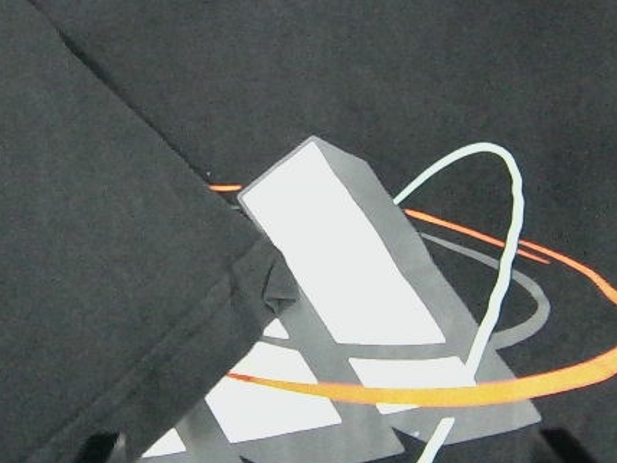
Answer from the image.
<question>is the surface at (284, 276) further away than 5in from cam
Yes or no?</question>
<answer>Yes</answer>
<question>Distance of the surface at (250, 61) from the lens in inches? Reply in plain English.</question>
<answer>The depth of the surface at (250, 61) is 10in.</answer>
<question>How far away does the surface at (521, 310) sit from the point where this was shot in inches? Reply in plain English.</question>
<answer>The camera depth at the surface at (521, 310) is 10in.</answer>
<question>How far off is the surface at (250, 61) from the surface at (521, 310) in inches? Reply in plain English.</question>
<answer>Between the surface at (521, 310) and the surface at (250, 61), the distance is 5in.</answer>
